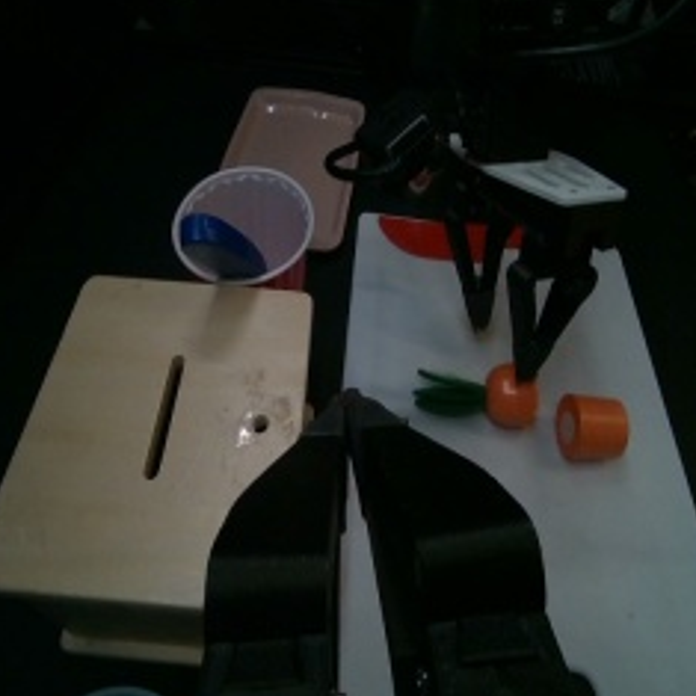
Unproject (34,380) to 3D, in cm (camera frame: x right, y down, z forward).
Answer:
(-27.5, 2.1, 39.7)

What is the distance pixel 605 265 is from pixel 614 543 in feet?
0.774

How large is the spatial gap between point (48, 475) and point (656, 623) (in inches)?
14.93

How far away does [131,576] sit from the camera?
0.693ft

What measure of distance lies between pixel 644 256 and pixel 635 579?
0.926 feet

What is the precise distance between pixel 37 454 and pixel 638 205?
23.67 inches

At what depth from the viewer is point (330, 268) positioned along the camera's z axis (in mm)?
465

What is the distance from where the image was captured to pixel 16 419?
0.379 m

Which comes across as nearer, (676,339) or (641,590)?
(641,590)

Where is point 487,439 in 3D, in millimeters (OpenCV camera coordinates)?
(111, 55, 375)

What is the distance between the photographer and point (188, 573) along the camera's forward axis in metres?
0.214

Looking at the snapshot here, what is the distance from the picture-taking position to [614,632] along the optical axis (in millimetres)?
311

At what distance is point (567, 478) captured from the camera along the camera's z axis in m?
0.362

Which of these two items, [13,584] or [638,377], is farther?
[638,377]

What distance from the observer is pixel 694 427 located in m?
0.399

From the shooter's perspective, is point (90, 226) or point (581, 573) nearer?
point (581, 573)

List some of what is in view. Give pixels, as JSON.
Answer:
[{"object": "red cup", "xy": [244, 223]}]

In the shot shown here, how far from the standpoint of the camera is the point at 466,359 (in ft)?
1.355
